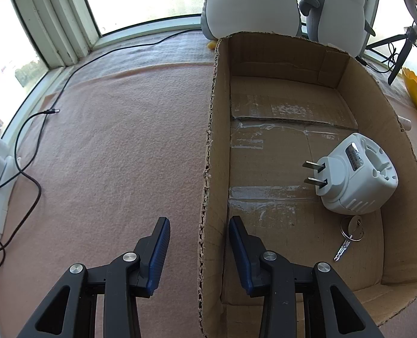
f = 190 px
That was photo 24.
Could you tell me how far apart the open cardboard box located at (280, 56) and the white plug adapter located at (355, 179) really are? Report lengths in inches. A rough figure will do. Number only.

7

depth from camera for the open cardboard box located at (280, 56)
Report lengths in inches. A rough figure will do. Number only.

7

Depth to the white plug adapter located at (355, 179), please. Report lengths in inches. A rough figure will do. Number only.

4

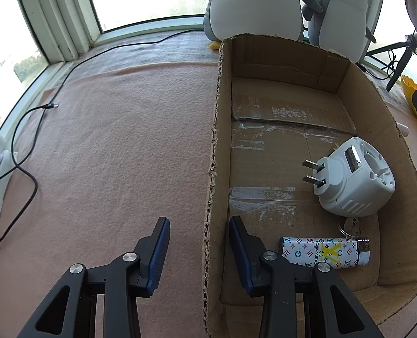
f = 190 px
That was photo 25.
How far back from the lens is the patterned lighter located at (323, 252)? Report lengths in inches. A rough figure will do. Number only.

4

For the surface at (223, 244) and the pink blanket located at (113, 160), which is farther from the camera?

pink blanket located at (113, 160)

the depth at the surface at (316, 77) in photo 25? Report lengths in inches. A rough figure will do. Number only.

8

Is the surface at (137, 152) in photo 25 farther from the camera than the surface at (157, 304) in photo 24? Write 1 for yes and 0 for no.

1

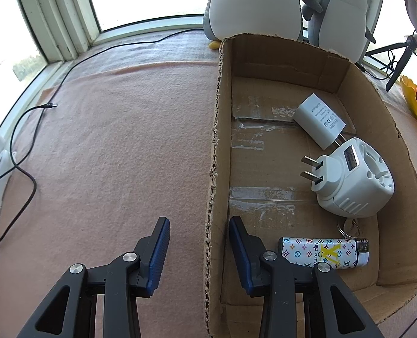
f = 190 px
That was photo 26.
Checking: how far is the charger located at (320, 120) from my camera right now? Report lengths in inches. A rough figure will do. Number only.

6

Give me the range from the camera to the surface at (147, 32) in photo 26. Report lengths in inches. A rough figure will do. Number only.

13

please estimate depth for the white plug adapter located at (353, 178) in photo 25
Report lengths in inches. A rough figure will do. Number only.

4

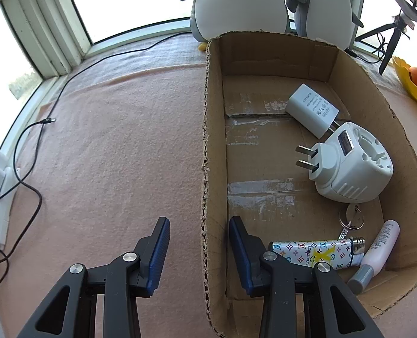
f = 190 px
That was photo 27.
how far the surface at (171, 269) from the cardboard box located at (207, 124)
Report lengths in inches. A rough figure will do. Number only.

4

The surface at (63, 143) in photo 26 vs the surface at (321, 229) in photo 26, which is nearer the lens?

surface at (321, 229) in photo 26

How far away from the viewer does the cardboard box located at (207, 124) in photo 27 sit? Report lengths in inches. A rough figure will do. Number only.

4

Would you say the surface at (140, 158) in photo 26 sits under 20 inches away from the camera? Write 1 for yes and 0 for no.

1

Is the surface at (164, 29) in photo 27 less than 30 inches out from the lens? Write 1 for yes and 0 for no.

1

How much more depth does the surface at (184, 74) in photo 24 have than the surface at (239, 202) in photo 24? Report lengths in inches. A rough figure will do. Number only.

4

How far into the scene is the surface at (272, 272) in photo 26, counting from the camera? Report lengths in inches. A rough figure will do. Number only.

3

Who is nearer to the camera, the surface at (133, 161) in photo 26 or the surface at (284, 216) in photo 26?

surface at (284, 216) in photo 26

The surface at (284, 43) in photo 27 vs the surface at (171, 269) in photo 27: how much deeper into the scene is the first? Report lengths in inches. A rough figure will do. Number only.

2

